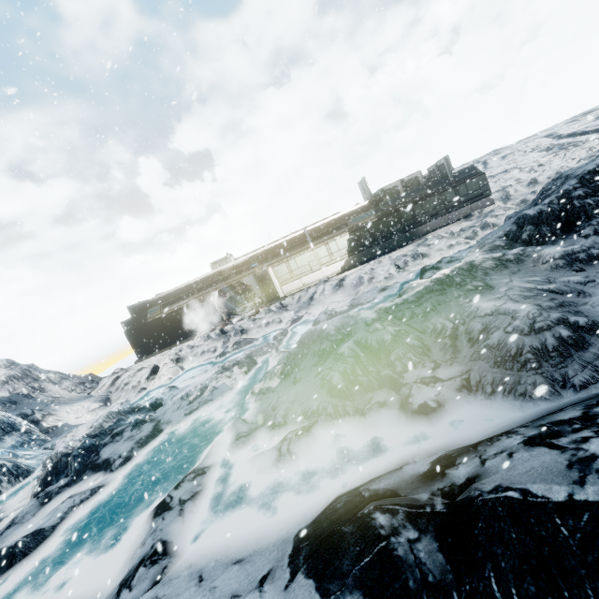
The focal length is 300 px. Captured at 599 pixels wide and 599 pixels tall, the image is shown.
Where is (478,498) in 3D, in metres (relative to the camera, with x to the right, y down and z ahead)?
(2.00, 2.22, 3.34)

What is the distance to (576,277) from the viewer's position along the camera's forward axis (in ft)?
27.0

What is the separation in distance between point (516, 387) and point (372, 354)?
3.30 meters

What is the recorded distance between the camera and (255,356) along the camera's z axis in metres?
15.4

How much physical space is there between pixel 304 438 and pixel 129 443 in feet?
25.3

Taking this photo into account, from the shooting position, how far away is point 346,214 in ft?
86.7

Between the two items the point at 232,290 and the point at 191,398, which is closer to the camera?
the point at 191,398

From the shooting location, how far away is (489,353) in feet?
21.8

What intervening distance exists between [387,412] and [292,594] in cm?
392

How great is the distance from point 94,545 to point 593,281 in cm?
1419

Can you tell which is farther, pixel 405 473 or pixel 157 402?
pixel 157 402

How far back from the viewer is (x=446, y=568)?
10.1 feet

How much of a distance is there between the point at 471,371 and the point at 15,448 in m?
21.4

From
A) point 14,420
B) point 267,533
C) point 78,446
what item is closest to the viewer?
point 267,533

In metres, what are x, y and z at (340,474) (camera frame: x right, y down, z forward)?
(0.82, 3.54, 6.07)

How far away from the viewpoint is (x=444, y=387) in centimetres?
660

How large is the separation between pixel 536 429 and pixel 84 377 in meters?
28.5

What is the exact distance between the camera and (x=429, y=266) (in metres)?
16.4

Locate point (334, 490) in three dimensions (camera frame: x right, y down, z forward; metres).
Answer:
(0.66, 3.57, 5.59)

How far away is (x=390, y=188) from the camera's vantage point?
2527 cm

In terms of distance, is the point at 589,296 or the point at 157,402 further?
the point at 157,402

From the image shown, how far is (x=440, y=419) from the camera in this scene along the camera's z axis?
6090 mm

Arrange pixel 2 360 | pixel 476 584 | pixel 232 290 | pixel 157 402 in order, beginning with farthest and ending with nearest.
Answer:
1. pixel 232 290
2. pixel 2 360
3. pixel 157 402
4. pixel 476 584
